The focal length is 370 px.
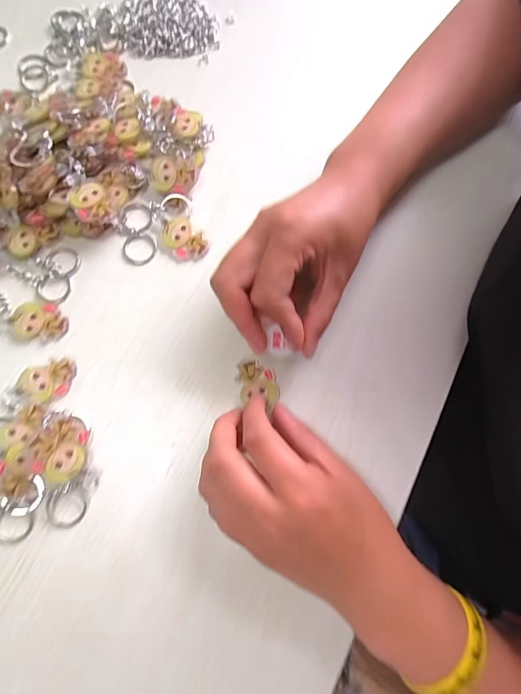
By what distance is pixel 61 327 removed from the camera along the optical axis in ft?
0.881

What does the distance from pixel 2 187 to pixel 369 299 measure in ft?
0.926

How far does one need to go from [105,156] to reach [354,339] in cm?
24.1

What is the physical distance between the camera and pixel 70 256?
0.282m

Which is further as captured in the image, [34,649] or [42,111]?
[42,111]

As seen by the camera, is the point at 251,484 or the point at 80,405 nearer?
the point at 251,484

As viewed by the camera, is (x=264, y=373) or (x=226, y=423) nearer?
(x=226, y=423)

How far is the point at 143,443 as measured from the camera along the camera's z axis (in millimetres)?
254

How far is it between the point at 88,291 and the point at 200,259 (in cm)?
8.8

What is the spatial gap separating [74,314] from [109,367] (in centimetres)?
4.9

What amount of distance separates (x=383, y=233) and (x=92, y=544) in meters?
0.298

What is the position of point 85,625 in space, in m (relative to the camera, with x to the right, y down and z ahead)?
(-0.109, 0.173, 0.227)

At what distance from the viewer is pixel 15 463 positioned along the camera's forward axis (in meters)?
0.241

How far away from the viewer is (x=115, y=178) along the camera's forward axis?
11.32 inches

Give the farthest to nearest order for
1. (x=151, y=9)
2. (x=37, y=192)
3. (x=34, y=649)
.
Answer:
(x=151, y=9), (x=37, y=192), (x=34, y=649)

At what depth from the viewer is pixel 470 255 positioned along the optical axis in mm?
283

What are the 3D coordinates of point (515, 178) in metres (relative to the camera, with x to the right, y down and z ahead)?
(0.214, -0.142, 0.307)

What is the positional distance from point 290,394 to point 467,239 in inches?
7.33

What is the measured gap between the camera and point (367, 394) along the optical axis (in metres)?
0.260

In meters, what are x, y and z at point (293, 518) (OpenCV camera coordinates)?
(0.017, 0.089, 0.189)

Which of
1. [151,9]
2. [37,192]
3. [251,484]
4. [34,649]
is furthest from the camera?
[151,9]

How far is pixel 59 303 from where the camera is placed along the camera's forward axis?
10.78 inches

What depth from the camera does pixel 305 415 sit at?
0.853 ft
